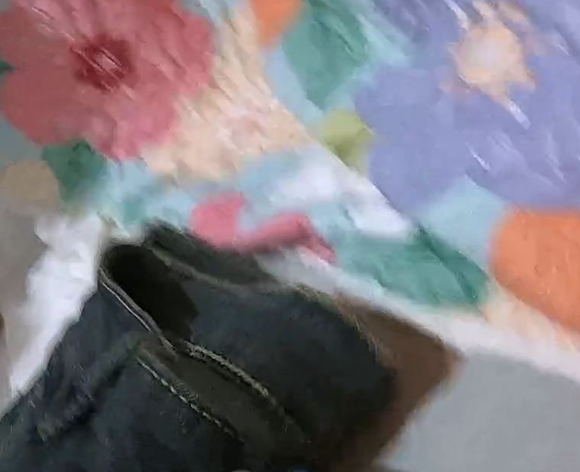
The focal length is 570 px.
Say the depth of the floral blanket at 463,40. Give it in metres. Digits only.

0.206

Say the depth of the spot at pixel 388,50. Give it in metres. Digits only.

0.252

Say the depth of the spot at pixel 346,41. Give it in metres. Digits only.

0.274

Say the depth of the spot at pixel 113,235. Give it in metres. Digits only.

0.366

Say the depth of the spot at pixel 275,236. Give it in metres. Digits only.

0.232

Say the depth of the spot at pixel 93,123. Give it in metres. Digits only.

0.397

